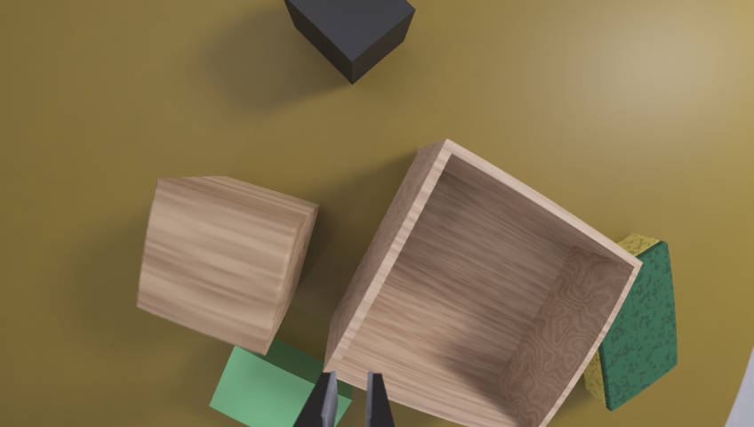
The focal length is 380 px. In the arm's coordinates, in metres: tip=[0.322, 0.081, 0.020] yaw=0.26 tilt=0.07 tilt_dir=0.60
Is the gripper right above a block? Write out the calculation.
Block: at (271, 386)
Going straight down, the gripper lands at: (353, 314)
Offset right in the picture ≈ -0.042 m
Offset up in the picture ≈ -0.031 m
Picture right, in the arm's axes = (cos(yaw), sin(yaw)) = (cos(0.26), sin(0.26)) = (0.966, 0.257)
Picture up, in the arm's axes = (-sin(yaw), cos(yaw)) = (-0.257, 0.966)
Move = offset right * picture right + offset up * picture up = -0.042 * (0.966, 0.257) + (-0.031) * (-0.257, 0.966) = (-0.033, -0.041) m
New position = tip + move = (0.322, 0.081) + (-0.033, -0.041) = (0.289, 0.040) m
Distance to move = sqrt((-0.033)^2 + (-0.041)^2) = 0.053 m
Lined up (within 0.02 m)? 0.053 >= 0.02, so no
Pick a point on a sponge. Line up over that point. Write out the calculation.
Sponge: at (637, 330)
Going straight down, the gripper lands at: (353, 314)
Offset right in the picture ≈ 0.165 m
Offset up in the picture ≈ -0.013 m
Picture right, in the arm's axes = (cos(yaw), sin(yaw)) = (cos(0.26), sin(0.26)) = (0.966, 0.257)
Picture up, in the arm's axes = (-sin(yaw), cos(yaw)) = (-0.257, 0.966)
Move = offset right * picture right + offset up * picture up = 0.165 * (0.966, 0.257) + (-0.013) * (-0.257, 0.966) = (0.163, 0.030) m
New position = tip + move = (0.322, 0.081) + (0.163, 0.030) = (0.485, 0.111) m
Distance to move = sqrt(0.163^2 + 0.030^2) = 0.166 m
Lined up before the move (within 0.02 m)? 0.166 >= 0.02, so no
